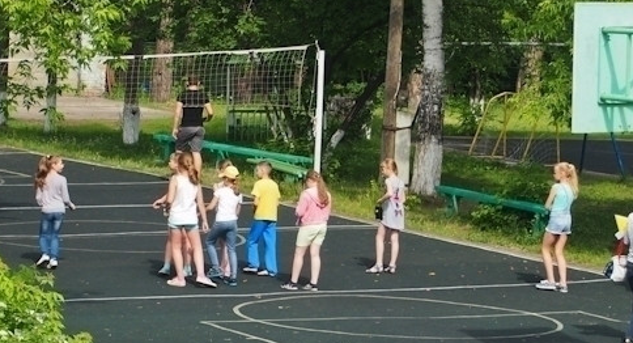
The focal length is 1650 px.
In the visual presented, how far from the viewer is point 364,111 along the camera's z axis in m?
36.7

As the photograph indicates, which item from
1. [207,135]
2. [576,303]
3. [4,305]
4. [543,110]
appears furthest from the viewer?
[207,135]

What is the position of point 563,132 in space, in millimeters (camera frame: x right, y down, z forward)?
(7730, -1210, 51409)

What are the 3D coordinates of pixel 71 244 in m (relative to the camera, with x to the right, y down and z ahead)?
(-3.51, 1.04, 23.71)

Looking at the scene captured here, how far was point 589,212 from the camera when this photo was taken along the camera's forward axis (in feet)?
99.8

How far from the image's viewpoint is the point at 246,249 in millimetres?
22617

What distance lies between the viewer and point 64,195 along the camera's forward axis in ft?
69.6

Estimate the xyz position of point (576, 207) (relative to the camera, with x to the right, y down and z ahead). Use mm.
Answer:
(4922, 683, 31084)

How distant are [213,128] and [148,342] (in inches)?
1071

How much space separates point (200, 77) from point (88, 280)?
15864 millimetres

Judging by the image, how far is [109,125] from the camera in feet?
161

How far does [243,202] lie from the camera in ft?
93.8

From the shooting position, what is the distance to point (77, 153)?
3771 centimetres

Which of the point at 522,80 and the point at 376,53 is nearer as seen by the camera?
the point at 376,53

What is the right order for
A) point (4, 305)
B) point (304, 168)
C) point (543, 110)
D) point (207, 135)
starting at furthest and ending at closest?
point (207, 135), point (304, 168), point (543, 110), point (4, 305)

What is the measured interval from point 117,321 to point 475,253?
7.72 m

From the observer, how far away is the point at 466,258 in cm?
2343

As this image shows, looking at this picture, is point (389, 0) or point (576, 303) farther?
point (389, 0)

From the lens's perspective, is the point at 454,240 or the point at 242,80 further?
the point at 242,80

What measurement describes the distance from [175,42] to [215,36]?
2973 mm

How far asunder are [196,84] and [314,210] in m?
10.1

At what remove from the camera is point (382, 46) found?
35207 mm

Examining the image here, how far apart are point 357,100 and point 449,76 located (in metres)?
2.20
